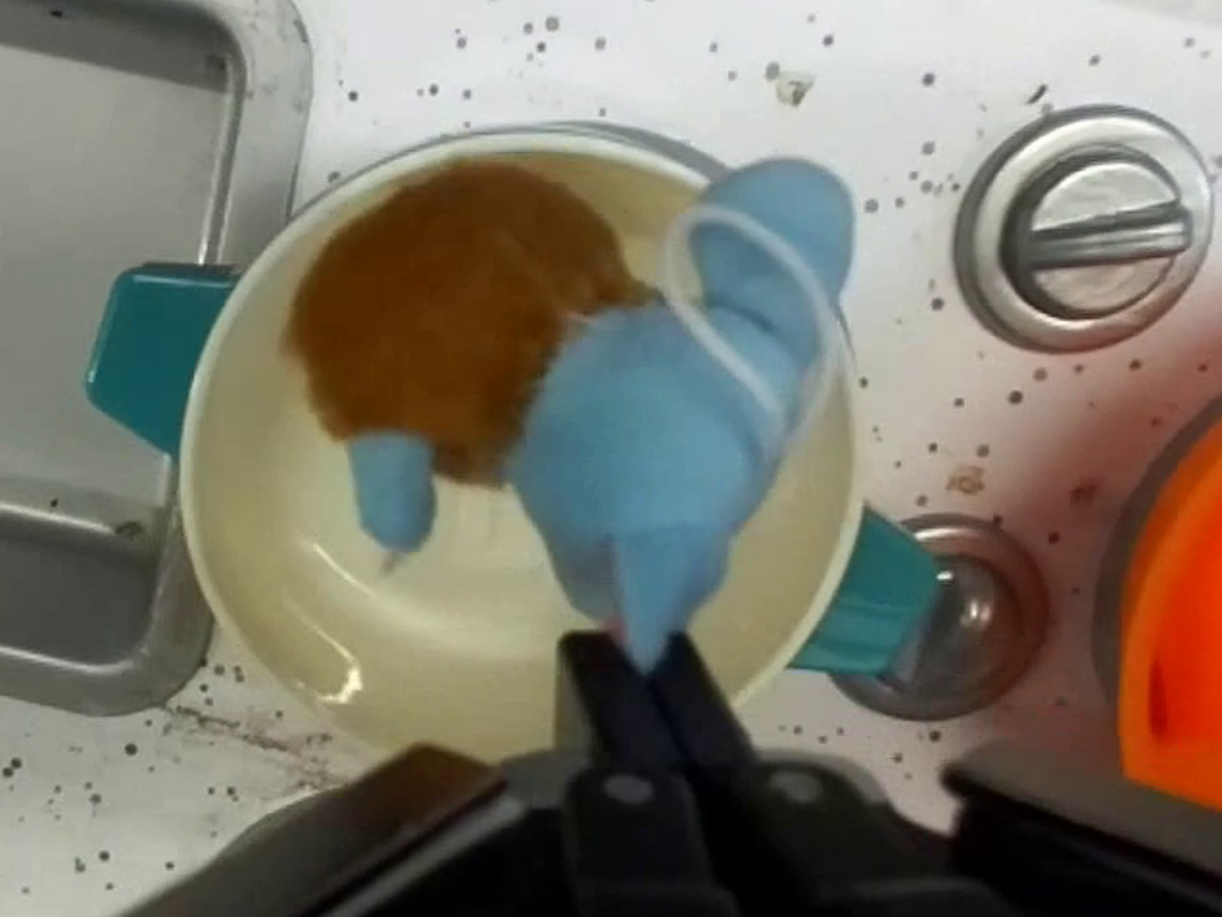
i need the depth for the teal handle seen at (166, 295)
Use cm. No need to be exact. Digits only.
26

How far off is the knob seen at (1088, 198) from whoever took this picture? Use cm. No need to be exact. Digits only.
30

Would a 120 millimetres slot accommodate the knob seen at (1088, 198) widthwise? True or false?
true

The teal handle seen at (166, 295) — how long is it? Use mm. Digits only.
32

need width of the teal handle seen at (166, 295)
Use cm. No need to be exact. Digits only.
2

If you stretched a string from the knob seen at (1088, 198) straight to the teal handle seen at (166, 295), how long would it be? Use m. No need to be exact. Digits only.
0.20

